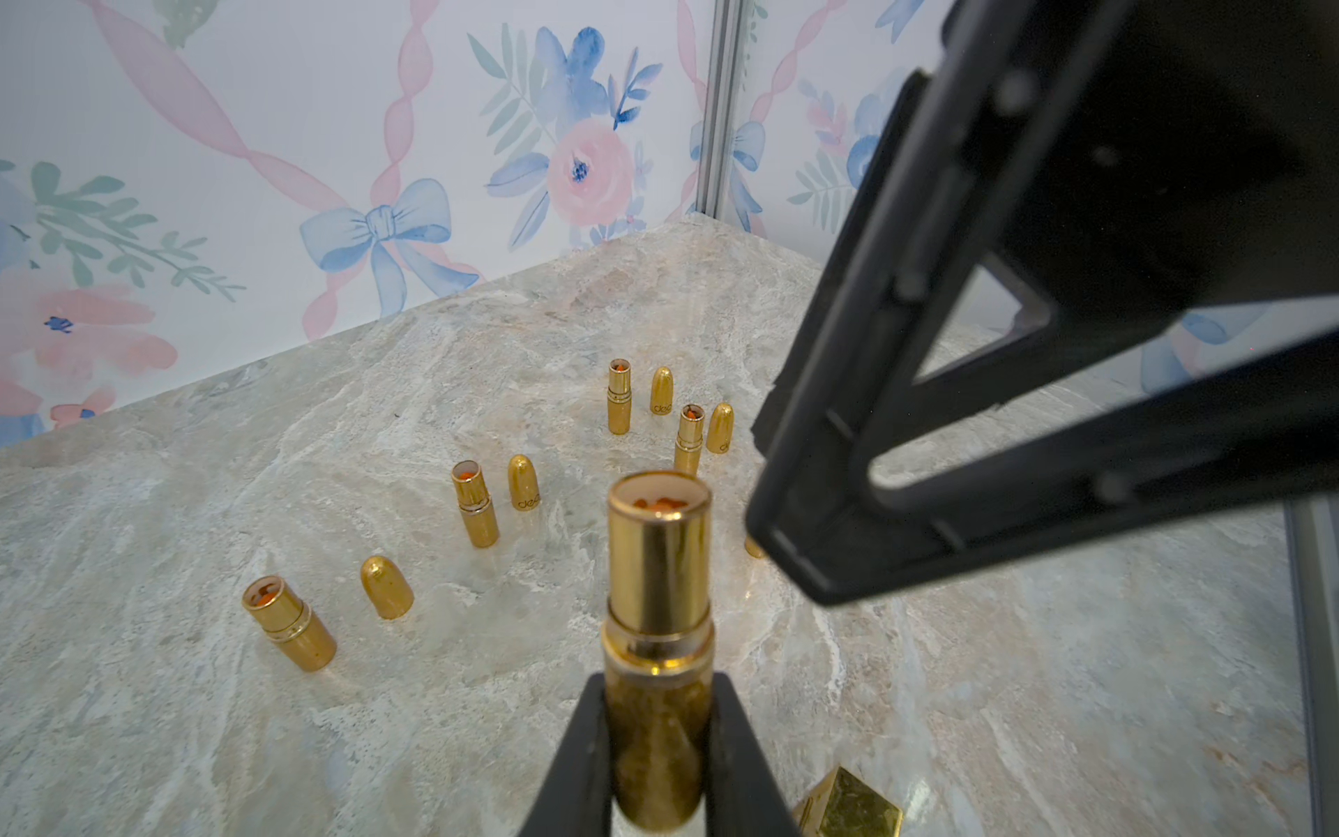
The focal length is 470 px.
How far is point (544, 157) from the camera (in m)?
0.561
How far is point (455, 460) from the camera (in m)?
0.359
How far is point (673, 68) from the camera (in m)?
0.630
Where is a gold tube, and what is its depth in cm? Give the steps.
Pixel: (657, 637)
Edge pixels: (604, 652), (713, 649)
Size in pixels = sqrt((713 - 604)^2 + (652 - 649)^2) = 109 px
Real size: about 1.8 cm
Depth = focal length * real size / size in pixels = 470 * 1.8 / 109 = 7.8 cm
